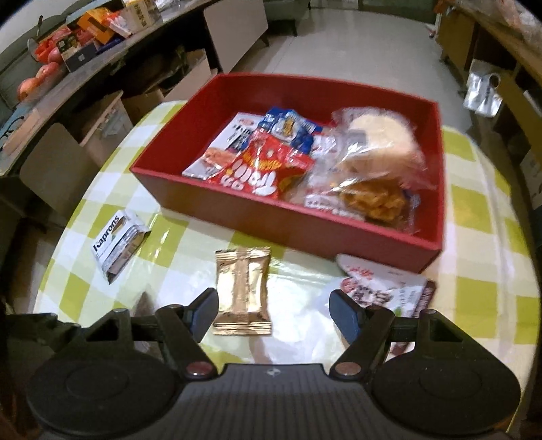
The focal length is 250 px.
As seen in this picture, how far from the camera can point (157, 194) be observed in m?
0.248

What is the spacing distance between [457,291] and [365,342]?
7.08 inches

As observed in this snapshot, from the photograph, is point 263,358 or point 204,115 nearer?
point 263,358

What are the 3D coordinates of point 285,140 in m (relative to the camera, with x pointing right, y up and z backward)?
(0.014, 0.107, -0.267)

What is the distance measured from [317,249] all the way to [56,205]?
411 mm

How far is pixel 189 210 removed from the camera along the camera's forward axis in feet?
0.820

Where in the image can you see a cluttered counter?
(84, 50)

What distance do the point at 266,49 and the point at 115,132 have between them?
99.7 cm

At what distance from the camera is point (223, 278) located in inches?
8.75

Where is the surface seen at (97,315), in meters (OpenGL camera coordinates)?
(-0.202, -0.092, -0.231)

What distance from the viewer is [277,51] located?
100.5 centimetres

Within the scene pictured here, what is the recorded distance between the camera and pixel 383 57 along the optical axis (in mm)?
887

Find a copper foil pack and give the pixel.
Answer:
(242,291)

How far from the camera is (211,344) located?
20.2 cm

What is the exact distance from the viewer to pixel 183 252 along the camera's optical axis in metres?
0.248

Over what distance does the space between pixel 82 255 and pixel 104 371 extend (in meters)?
0.316

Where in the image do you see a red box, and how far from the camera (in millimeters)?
(271, 216), 189 millimeters

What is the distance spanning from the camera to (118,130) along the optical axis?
0.430 metres

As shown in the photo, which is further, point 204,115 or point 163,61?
point 163,61

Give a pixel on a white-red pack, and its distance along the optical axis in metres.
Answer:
(386,287), 0.181 metres

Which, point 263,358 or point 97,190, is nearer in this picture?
point 263,358
